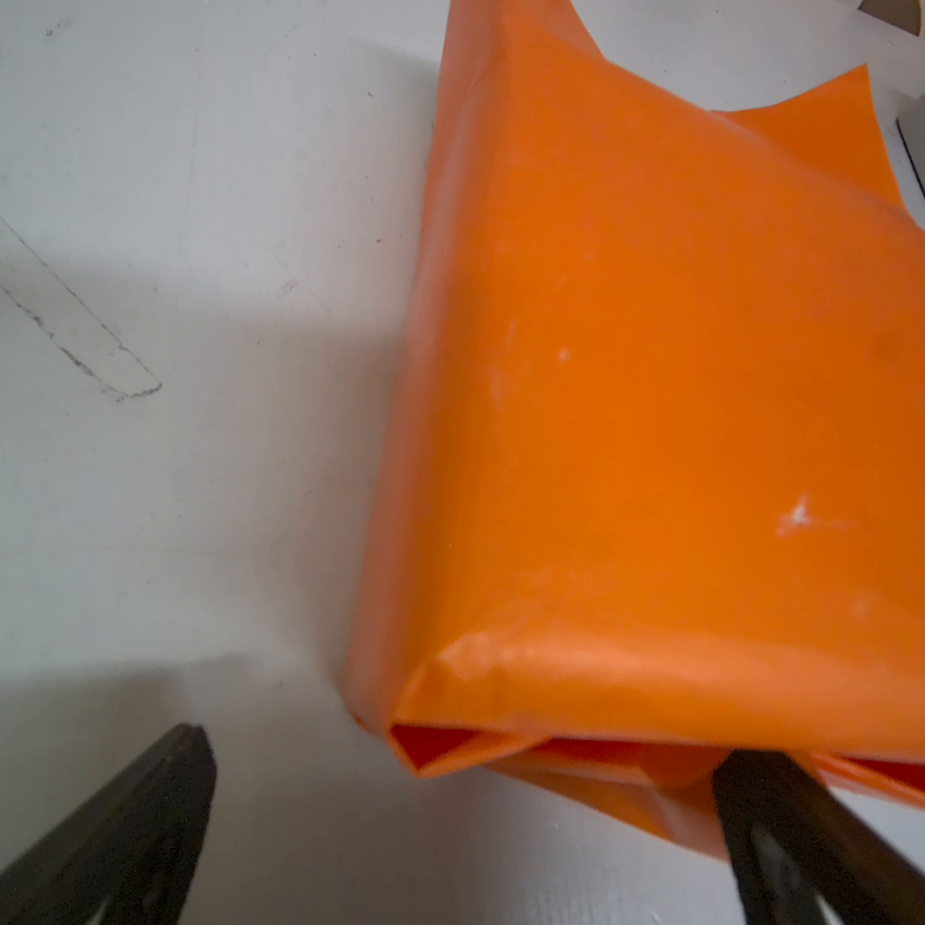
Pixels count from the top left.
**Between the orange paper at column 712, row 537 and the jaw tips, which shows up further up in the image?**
the orange paper at column 712, row 537

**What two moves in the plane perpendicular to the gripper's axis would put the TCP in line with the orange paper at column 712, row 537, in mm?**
right by 41 mm, up by 38 mm

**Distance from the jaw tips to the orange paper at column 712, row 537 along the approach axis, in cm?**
0.9 cm

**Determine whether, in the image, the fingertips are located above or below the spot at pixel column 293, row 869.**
above

